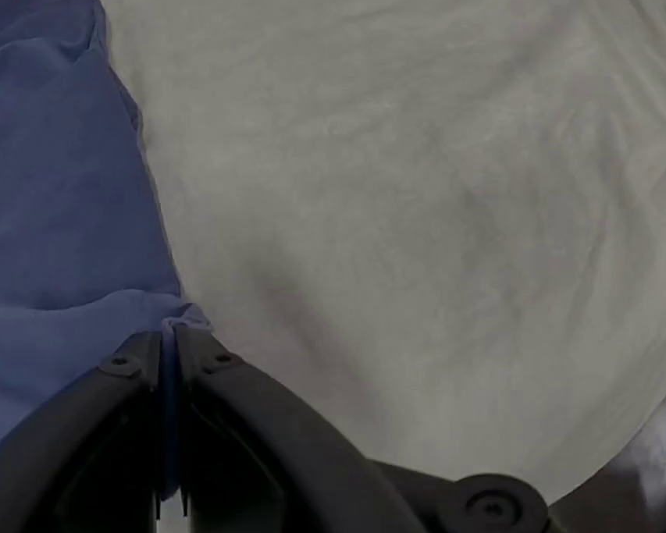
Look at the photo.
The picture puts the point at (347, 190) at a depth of 0.233 m.
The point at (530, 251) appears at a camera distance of 0.219 m.
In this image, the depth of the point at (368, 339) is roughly 0.195 m.
